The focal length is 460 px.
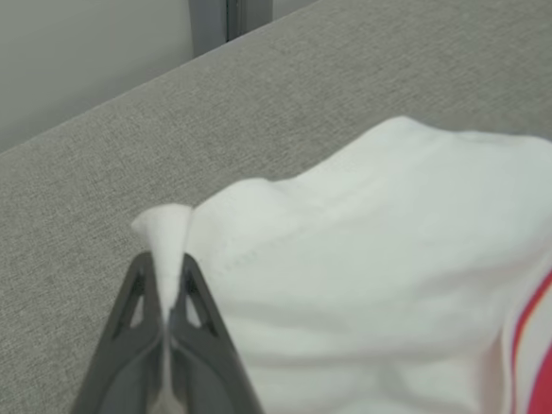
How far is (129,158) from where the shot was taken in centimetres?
21.2

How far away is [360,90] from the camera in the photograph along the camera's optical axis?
0.240 metres

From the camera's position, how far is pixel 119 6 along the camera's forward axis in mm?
493

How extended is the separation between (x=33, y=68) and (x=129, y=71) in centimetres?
12.3

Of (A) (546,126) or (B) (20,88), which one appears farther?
(B) (20,88)

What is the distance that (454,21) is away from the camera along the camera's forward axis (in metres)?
0.274

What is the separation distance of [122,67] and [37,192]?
0.401 m

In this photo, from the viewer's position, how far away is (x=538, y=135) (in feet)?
0.736

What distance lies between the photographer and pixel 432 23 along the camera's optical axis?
0.273 meters

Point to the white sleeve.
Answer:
(404,277)

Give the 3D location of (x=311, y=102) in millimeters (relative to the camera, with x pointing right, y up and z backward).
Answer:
(16, 50, -235)

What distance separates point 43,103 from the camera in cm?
52.0

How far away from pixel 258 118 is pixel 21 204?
12.0cm

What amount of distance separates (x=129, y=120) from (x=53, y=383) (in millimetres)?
134

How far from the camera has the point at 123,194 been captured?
0.652 feet

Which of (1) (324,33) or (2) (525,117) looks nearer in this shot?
(2) (525,117)

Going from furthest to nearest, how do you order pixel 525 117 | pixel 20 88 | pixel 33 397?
pixel 20 88, pixel 525 117, pixel 33 397

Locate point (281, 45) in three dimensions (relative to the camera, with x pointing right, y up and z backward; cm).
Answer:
(0.1, 8.8, -26.4)
